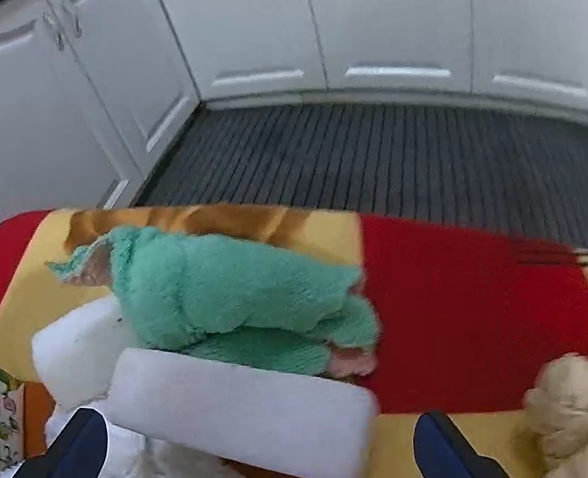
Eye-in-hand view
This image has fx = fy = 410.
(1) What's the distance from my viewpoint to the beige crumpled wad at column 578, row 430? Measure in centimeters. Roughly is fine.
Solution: Approx. 10 cm.
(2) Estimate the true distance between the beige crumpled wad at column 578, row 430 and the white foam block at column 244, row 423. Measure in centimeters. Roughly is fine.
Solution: Approx. 11 cm.
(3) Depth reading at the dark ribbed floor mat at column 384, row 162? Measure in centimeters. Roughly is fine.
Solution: Approx. 108 cm.
